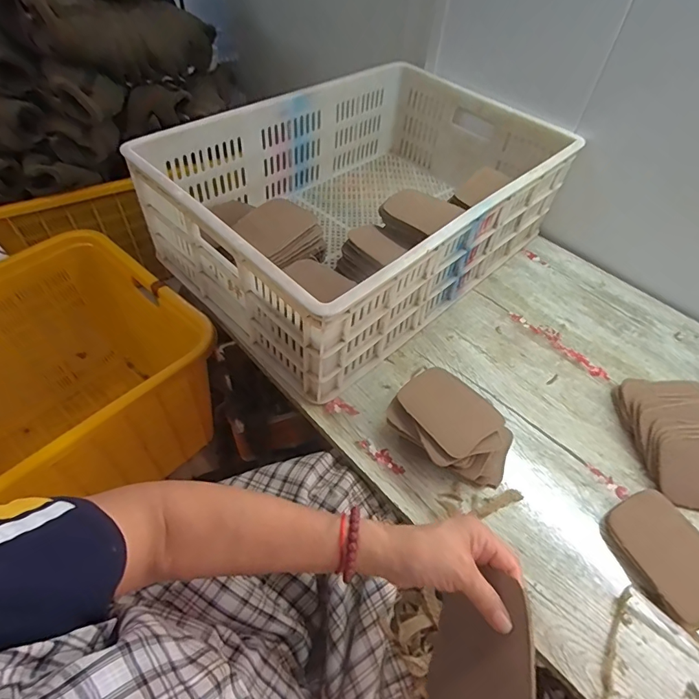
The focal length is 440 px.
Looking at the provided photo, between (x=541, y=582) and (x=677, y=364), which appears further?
(x=677, y=364)

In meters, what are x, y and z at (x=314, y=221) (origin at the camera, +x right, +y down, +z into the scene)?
(-0.050, -0.183, 0.629)

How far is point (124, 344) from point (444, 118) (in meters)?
1.10

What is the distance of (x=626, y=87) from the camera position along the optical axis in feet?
2.28

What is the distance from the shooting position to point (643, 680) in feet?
1.37

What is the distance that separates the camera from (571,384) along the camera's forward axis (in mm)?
640

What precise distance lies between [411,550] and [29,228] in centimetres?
140.9

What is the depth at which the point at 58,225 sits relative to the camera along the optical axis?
1.29m

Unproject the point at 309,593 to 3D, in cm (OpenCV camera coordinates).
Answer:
(-4.3, 26.5, 47.7)

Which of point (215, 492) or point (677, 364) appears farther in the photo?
point (677, 364)

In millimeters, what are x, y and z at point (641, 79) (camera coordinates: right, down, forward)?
(452, -419, 682)

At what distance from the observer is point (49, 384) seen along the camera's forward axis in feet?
3.96

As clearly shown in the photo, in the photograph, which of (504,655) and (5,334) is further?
(5,334)

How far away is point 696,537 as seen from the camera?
1.579 feet

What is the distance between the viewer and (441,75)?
2.969 feet

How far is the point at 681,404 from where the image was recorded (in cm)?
57.0

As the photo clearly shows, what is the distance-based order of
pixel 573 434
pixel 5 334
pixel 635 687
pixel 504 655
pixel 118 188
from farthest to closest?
pixel 118 188, pixel 5 334, pixel 573 434, pixel 635 687, pixel 504 655

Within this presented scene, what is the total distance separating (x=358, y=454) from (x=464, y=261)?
33.6cm

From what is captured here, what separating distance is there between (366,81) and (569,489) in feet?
2.69

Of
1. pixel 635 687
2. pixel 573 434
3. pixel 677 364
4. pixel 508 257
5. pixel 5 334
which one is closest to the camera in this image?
pixel 635 687

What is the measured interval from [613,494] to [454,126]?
2.428 ft

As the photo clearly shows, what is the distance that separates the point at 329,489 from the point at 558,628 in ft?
0.89

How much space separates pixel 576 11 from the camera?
82.1 centimetres
